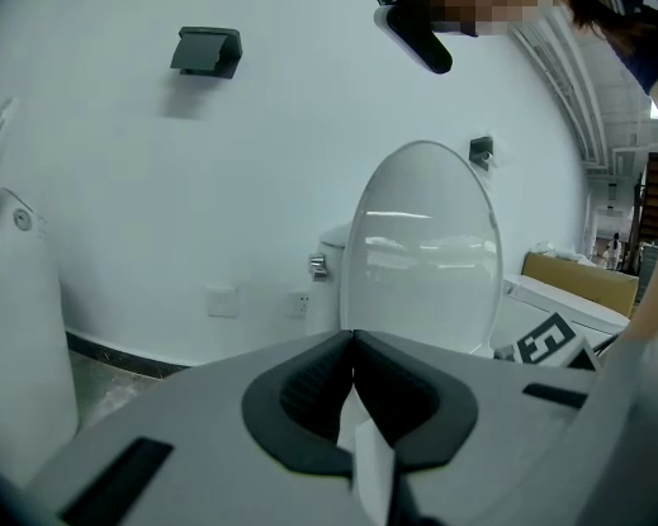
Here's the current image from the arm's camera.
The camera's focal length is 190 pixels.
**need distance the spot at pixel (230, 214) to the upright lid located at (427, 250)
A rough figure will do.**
I get 0.50 metres.

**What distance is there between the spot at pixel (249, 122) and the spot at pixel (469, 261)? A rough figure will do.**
About 0.65 metres apart.

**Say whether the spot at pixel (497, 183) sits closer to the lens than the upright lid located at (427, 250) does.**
no

